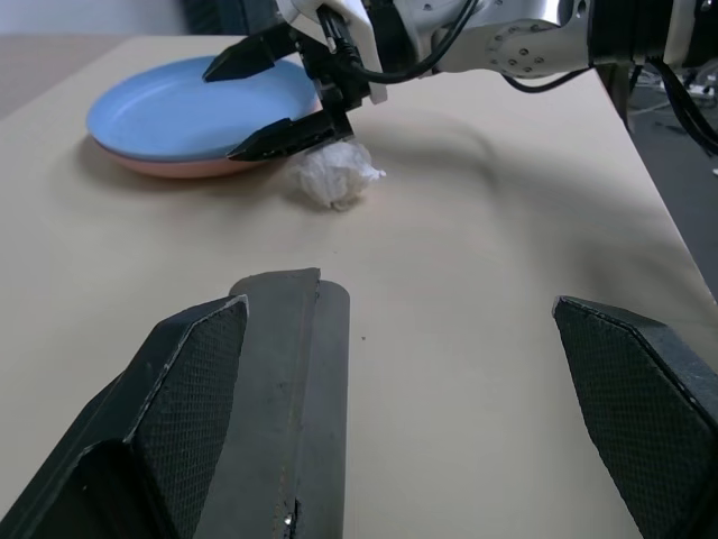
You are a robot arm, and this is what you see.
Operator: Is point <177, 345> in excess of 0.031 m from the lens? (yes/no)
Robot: Yes
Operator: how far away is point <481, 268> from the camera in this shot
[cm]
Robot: I'd estimate 26.1 cm.
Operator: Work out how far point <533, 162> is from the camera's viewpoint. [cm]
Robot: It's roughly 34.5 cm from the lens.
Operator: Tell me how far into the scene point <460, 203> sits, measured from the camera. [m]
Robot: That's 0.308 m.
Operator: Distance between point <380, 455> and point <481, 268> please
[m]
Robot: Best guess: 0.126 m.
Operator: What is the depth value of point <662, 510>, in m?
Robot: Roughly 0.066 m.
